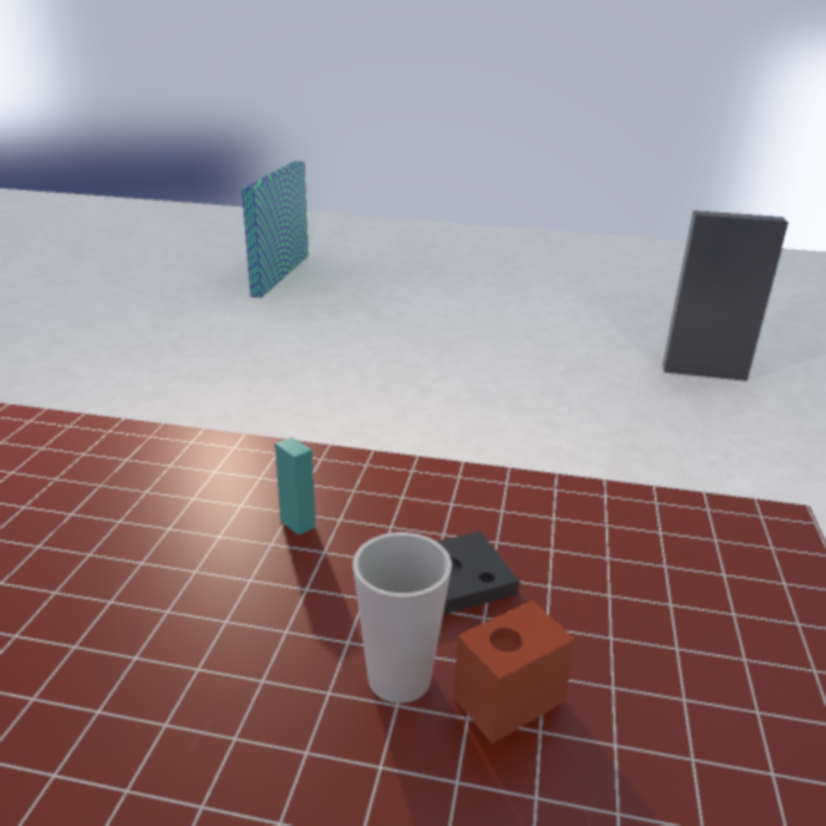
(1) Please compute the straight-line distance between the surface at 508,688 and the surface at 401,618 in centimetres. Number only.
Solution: 8.3
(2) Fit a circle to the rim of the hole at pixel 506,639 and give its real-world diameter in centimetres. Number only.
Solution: 2.2
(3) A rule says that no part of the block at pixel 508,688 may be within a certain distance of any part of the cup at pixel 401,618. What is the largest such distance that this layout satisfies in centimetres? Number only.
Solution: 1.4
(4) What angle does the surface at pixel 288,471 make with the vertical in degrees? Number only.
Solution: 0
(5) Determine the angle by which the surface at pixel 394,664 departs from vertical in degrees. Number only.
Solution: 5
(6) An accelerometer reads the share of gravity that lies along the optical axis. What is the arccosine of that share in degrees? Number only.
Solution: 62
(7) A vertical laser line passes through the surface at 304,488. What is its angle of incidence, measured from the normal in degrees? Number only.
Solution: 90
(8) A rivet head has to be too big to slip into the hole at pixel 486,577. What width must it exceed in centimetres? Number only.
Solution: 1.4
